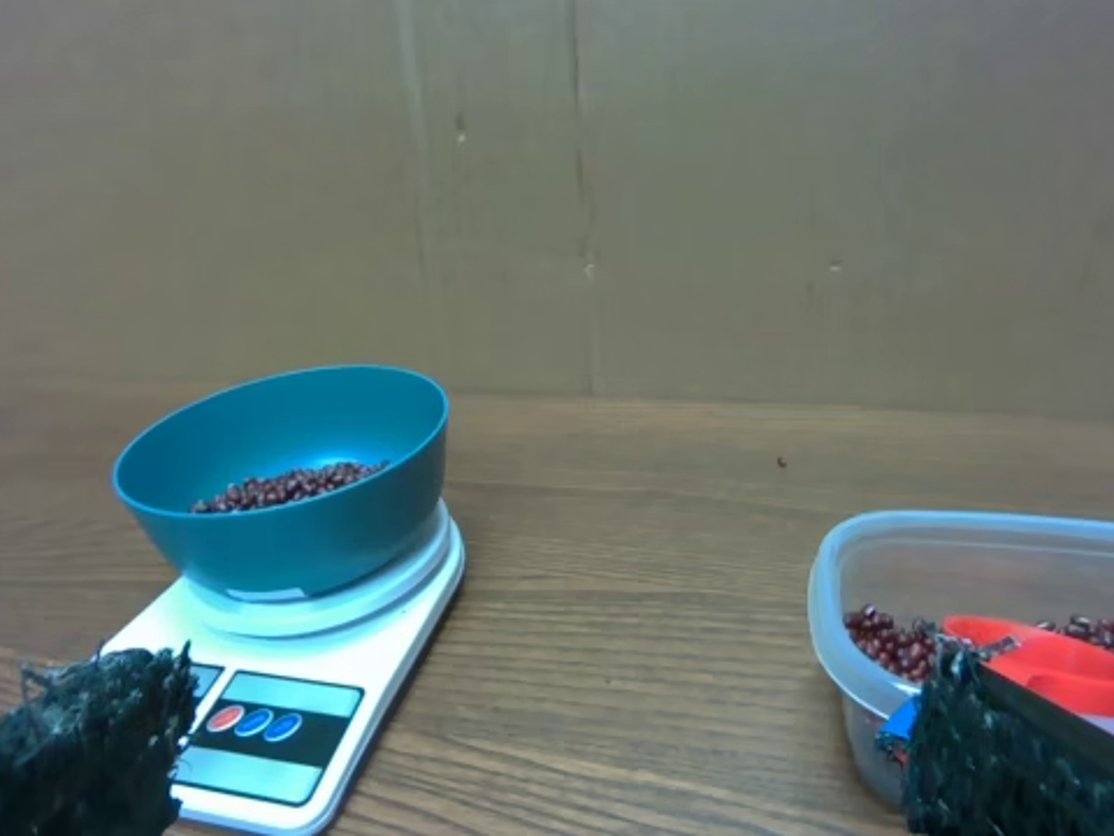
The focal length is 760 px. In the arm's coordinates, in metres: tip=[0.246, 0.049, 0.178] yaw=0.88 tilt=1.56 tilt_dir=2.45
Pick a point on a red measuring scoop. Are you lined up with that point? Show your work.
Red measuring scoop: at (1078, 674)
Spot straight below the gripper: below the picture
Offset right in the picture ≈ 0.177 m
Offset up in the picture ≈ 0.132 m
Picture right, in the arm's axes = (cos(yaw), sin(yaw)) = (cos(0.88), sin(0.88)) = (0.637, 0.771)
Picture up, in the arm's axes = (-sin(yaw), cos(yaw)) = (-0.771, 0.637)
Move = offset right * picture right + offset up * picture up = 0.177 * (0.637, 0.771) + 0.132 * (-0.771, 0.637) = (0.011, 0.221) m
Target = tip + move = (0.246, 0.049) + (0.011, 0.221) = (0.257, 0.270) m
Length of the move = sqrt(0.011^2 + 0.221^2) = 0.221 m
Lined up (within 0.02 m)? 0.221 >= 0.02, so no
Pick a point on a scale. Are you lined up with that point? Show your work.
Scale: at (302, 660)
Spot straight below the gripper: below the picture
Offset right in the picture ≈ -0.129 m
Offset up in the picture ≈ 0.193 m
Picture right, in the arm's axes = (cos(yaw), sin(yaw)) = (cos(0.88), sin(0.88)) = (0.637, 0.771)
Picture up, in the arm's axes = (-sin(yaw), cos(yaw)) = (-0.771, 0.637)
Move = offset right * picture right + offset up * picture up = -0.129 * (0.637, 0.771) + 0.193 * (-0.771, 0.637) = (-0.231, 0.023) m
Target = tip + move = (0.246, 0.049) + (-0.231, 0.023) = (0.015, 0.072) m
Length of the move = sqrt((-0.231)^2 + 0.023^2) = 0.232 m
Lined up (within 0.02 m)? 0.232 >= 0.02, so no
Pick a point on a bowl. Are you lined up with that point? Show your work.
Bowl: at (340, 414)
Spot straight below the gripper: below the picture
Offset right in the picture ≈ -0.143 m
Offset up in the picture ≈ 0.347 m
Picture right, in the arm's axes = (cos(yaw), sin(yaw)) = (cos(0.88), sin(0.88)) = (0.637, 0.771)
Picture up, in the arm's axes = (-sin(yaw), cos(yaw)) = (-0.771, 0.637)
Move = offset right * picture right + offset up * picture up = -0.143 * (0.637, 0.771) + 0.347 * (-0.771, 0.637) = (-0.359, 0.111) m
Target = tip + move = (0.246, 0.049) + (-0.359, 0.111) = (-0.113, 0.160) m
Length of the move = sqrt((-0.359)^2 + 0.111^2) = 0.376 m
Lined up (within 0.02 m)? 0.376 >= 0.02, so no
